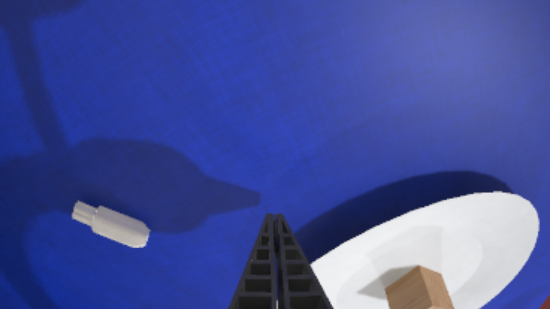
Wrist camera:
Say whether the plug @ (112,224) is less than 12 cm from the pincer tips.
yes
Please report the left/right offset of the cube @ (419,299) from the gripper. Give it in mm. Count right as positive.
+107
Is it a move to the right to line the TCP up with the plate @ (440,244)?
yes
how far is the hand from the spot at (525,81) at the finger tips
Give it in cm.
15.6
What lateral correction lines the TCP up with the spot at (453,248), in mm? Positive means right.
+136
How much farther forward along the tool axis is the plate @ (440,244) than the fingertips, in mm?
7
